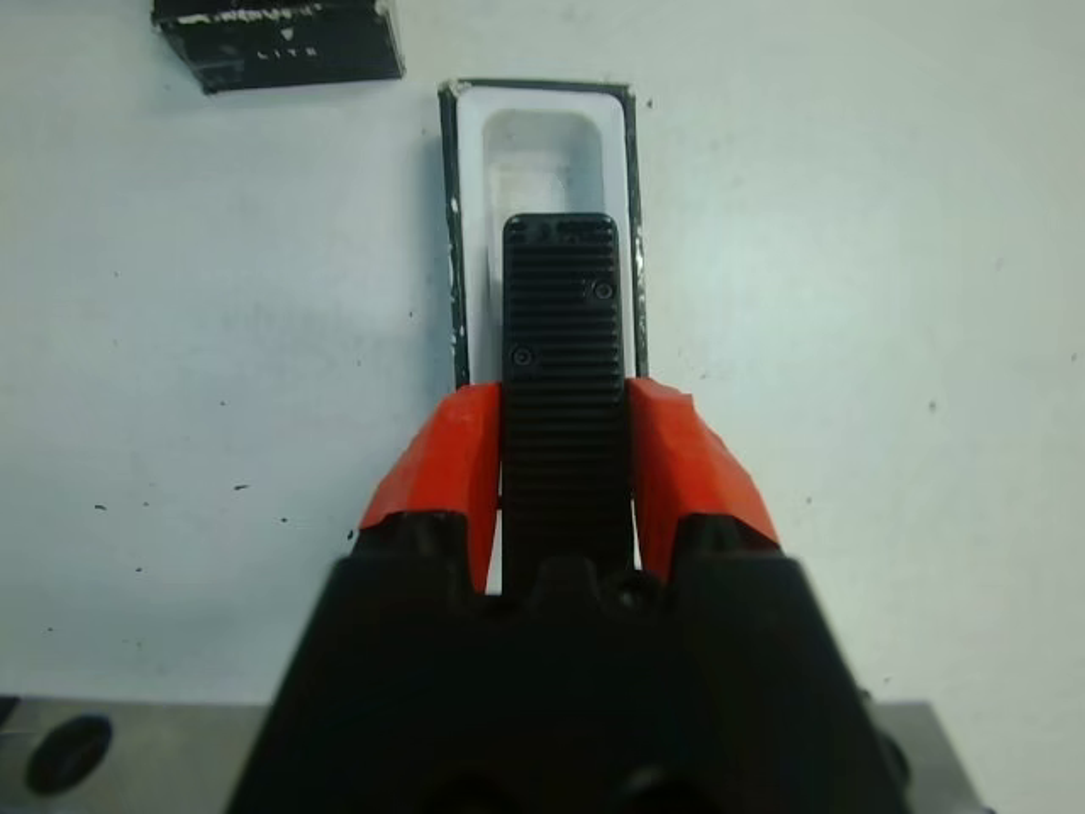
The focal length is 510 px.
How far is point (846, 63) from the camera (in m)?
0.159
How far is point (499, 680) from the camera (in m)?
0.048
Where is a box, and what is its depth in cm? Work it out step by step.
Pixel: (239, 43)
Endpoints: (172, 46), (395, 46)
Apparent size = 395 − 172 = 223 px
True size ≈ 5.3 cm
Distance from the camera = focal length × true size / apparent size = 510 × 5.3 / 223 = 12.1 cm
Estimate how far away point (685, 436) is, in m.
0.089
